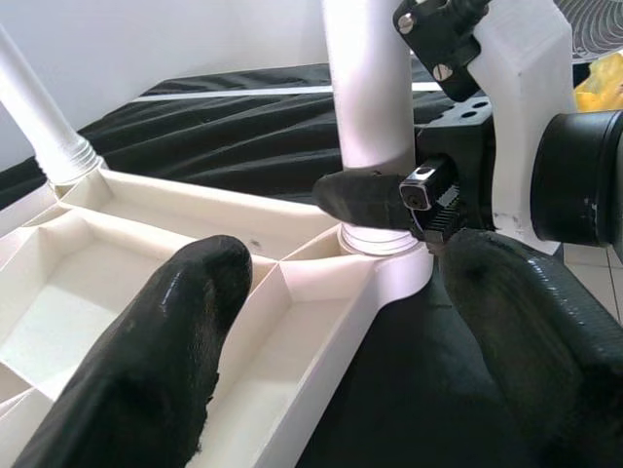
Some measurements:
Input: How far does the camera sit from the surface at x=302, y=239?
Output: The depth is 0.269 meters.
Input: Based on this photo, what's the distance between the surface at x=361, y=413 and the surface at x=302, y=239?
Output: Just about 0.119 meters.
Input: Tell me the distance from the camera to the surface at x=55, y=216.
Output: Estimated at 0.335 meters.
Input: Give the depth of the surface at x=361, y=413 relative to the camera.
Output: Maybe 0.186 meters.
